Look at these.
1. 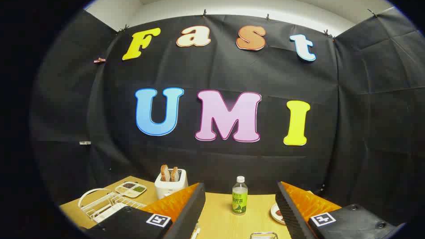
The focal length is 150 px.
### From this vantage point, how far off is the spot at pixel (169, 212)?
It's roughly 0.082 metres from the lens.

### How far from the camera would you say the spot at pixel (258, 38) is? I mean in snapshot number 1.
I'd estimate 0.803 metres.

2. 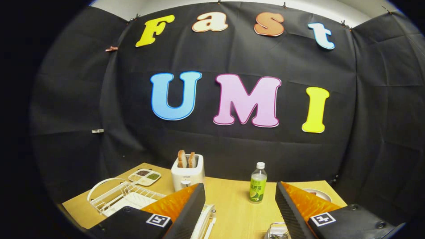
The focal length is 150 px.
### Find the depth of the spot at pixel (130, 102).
About 0.827 metres.

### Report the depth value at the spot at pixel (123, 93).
Looks like 0.832 metres.

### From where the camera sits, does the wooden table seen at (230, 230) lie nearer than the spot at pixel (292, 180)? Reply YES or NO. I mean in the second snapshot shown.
YES.

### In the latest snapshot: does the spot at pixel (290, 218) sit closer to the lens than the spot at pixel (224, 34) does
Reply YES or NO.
YES.

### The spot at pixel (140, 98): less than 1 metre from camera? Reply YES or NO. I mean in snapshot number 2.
YES.

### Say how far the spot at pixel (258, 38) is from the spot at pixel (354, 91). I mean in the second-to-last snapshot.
Looks like 0.761 metres.

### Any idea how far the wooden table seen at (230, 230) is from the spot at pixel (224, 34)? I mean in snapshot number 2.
About 1.055 metres.

